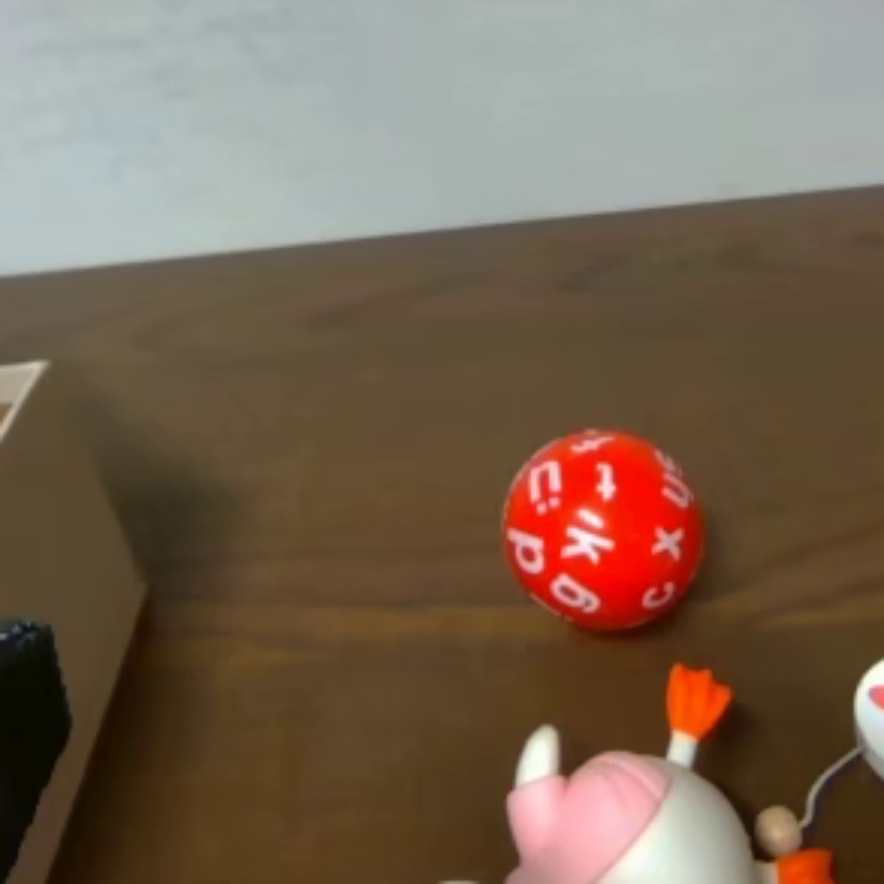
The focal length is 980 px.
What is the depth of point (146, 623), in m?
0.351
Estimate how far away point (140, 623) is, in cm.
35.1
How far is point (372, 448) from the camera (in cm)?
42.5
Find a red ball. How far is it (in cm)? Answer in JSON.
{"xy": [601, 514], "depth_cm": 28.4}
